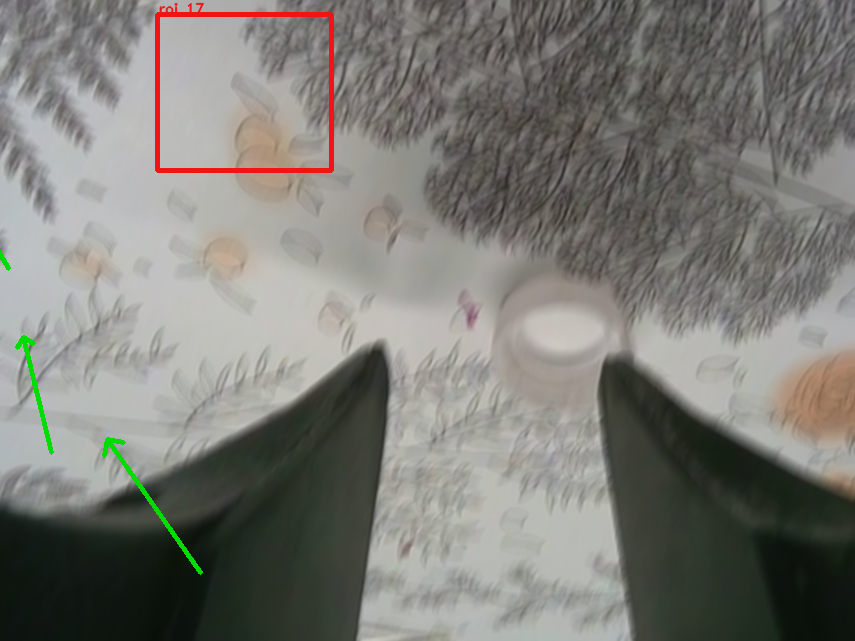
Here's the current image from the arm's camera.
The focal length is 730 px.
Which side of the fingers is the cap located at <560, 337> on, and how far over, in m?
right by 0.015 meters
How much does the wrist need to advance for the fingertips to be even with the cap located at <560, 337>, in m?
0.012 meters
